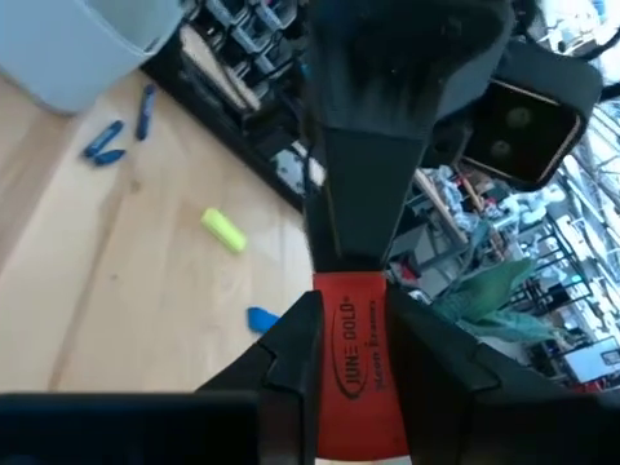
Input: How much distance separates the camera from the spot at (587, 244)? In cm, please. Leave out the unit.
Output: 461.1
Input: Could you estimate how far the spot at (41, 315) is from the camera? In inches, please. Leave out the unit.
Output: 8.6
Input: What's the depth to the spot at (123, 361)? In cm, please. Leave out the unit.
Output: 24.4
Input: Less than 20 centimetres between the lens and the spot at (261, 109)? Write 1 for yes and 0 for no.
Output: 0
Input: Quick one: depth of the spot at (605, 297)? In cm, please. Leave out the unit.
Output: 448.2
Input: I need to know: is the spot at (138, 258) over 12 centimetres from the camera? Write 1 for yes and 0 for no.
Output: 1
